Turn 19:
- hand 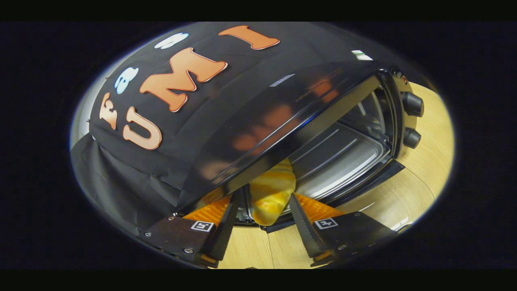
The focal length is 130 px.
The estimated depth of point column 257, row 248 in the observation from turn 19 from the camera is 216 mm.
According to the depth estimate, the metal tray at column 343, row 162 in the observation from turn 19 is 155 mm from the camera.
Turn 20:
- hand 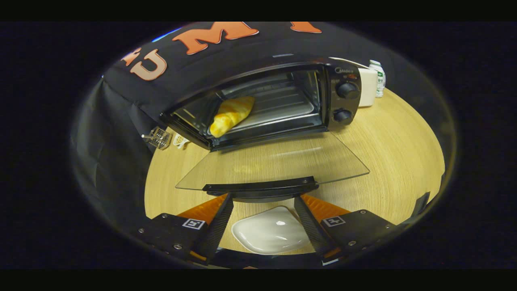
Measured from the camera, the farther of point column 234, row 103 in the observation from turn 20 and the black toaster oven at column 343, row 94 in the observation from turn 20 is point column 234, row 103 in the observation from turn 20.
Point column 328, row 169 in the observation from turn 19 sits 168 mm from the camera.
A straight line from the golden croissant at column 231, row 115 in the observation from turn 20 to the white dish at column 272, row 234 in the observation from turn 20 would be 272 mm long.
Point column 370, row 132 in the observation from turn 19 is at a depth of 126 mm.
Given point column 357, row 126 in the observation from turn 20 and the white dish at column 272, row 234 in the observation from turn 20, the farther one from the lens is point column 357, row 126 in the observation from turn 20.
